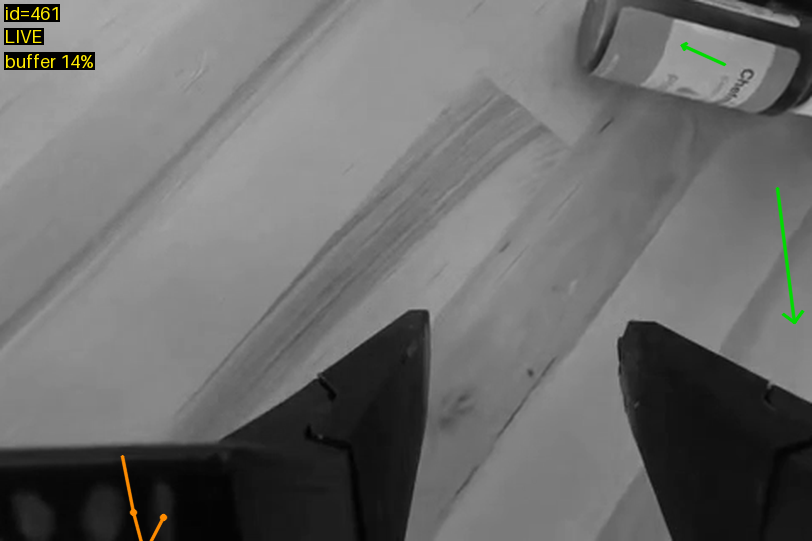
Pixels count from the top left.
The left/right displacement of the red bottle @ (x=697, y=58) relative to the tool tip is 0.061 m right.
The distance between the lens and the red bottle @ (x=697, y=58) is 0.179 m.
